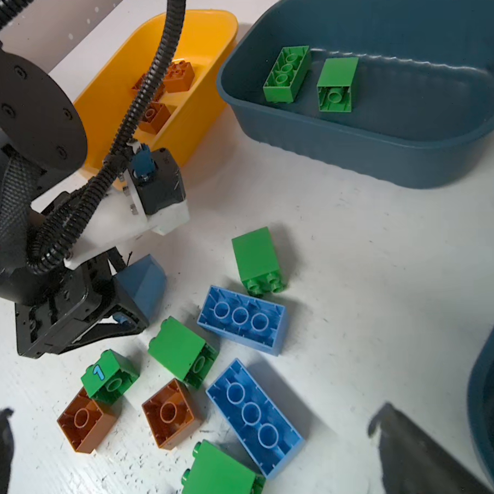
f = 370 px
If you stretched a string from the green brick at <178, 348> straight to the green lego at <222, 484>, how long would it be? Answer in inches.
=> 3 inches
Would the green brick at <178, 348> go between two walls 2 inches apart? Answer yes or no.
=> Yes
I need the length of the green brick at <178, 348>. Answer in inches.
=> 2 inches
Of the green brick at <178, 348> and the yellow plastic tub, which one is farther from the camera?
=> The yellow plastic tub
